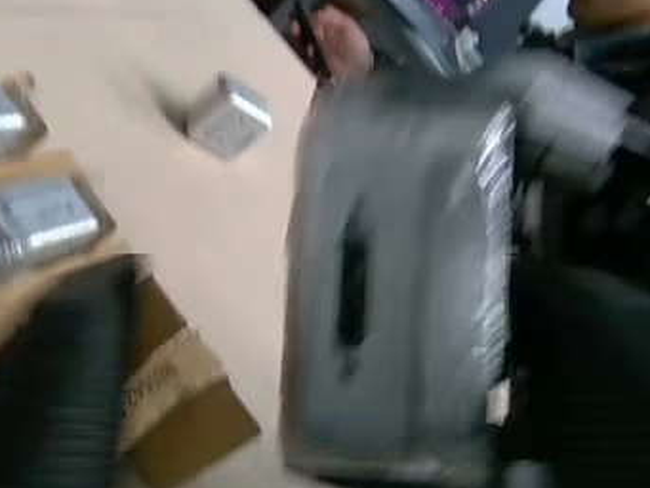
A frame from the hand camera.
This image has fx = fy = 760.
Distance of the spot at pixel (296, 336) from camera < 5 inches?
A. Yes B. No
A. Yes
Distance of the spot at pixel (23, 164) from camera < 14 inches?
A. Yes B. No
A. Yes
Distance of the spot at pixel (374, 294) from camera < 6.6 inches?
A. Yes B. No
A. Yes
